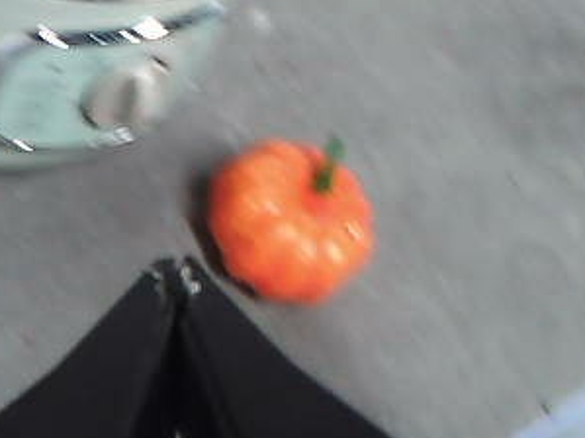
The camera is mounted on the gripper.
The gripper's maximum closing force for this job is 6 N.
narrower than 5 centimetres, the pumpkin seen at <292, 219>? no
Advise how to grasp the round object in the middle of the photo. Grip gently around its sides, avoiding the stem.
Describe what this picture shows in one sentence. A blurry view of a small orange pumpkin with a green stem on a grey surface, with a dark gripper below it and part of a pale green object with a knob at the upper left.
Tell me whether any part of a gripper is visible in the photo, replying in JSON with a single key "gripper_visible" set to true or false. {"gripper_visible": true}
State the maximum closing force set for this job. 6 N
